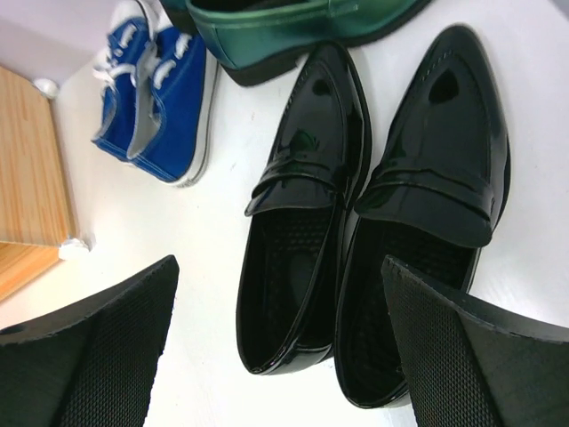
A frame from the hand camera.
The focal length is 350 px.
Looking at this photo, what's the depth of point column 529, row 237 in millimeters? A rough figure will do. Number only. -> 267
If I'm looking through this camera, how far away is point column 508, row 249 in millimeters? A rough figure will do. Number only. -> 272
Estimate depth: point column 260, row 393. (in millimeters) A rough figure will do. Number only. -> 333
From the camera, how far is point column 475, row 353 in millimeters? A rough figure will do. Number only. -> 76
